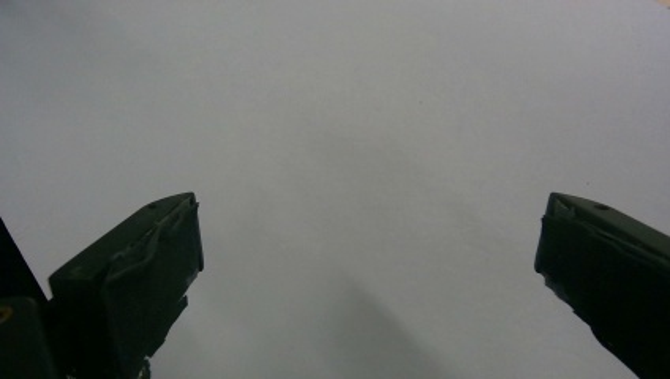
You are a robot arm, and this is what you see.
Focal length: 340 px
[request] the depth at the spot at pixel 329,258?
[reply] 0.162 meters
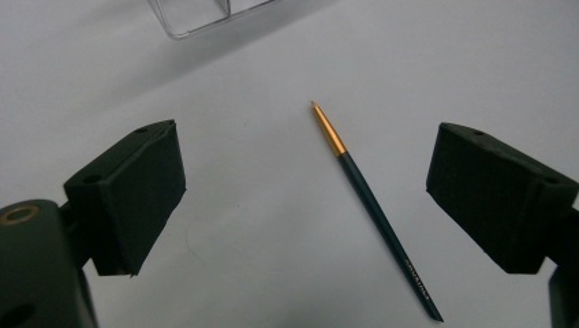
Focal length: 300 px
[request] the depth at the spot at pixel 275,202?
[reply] 0.174 meters
